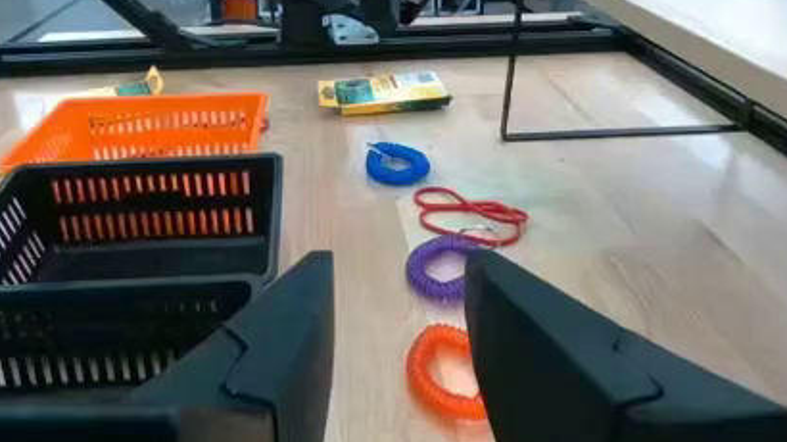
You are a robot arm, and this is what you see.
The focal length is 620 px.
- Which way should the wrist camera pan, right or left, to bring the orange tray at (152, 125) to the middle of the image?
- Left
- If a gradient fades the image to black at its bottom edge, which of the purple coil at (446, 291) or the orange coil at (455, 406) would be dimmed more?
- The orange coil
